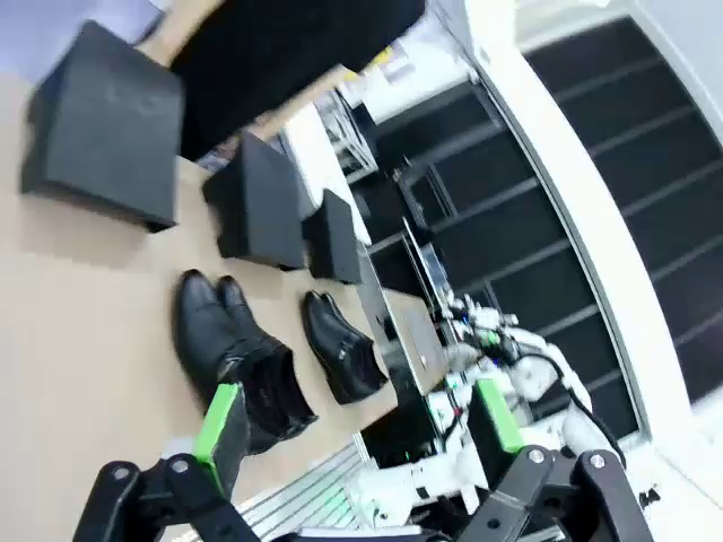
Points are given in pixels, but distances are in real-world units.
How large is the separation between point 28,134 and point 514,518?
57.8 centimetres

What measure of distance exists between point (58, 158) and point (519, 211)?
4711 millimetres

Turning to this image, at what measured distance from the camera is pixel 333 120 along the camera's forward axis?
12.820ft

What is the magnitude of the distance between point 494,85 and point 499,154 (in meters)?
0.893

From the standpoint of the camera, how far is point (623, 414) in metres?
3.678

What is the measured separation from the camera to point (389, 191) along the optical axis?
16.664ft

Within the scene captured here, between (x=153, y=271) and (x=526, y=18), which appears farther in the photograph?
(x=526, y=18)

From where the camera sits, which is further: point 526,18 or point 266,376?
point 526,18

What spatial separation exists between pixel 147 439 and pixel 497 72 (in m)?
5.291

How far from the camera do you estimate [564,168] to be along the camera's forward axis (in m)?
4.097

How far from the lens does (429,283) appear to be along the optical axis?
4.356m

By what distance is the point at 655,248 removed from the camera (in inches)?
140.11

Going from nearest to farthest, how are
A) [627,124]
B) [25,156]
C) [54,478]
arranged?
[54,478] → [25,156] → [627,124]

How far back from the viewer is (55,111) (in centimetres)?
33.4

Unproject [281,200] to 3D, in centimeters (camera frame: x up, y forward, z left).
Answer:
(15.8, 82.3, 16.3)

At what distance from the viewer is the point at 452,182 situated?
4815 millimetres

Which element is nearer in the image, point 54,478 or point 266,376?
point 54,478

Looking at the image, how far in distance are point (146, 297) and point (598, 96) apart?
5.099 meters

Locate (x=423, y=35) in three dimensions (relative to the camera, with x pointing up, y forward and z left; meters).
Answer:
(2.934, 4.342, -0.752)

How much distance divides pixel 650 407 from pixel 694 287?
1.350 m

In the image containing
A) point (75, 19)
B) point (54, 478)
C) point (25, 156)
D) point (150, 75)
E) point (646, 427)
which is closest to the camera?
point (54, 478)

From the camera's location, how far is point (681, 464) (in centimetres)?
260.2

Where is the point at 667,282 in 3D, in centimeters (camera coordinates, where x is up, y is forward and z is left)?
(-5.9, 346.8, -322.0)
